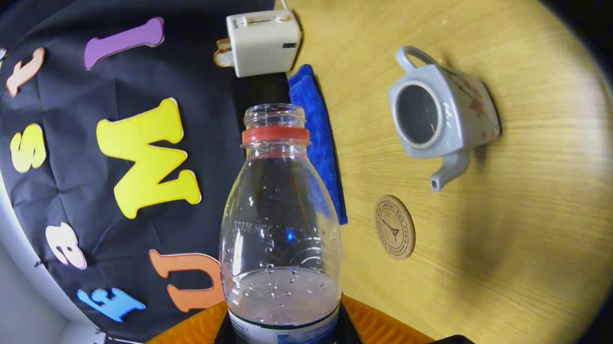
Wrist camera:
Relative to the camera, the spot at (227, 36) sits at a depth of 54.5 cm.
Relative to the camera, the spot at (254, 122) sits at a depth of 10.0 cm.
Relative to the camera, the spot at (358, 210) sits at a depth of 48.7 cm.
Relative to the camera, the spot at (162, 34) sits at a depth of 48.2 cm.
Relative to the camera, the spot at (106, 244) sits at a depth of 54.0 cm.
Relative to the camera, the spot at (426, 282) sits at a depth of 28.6 cm.
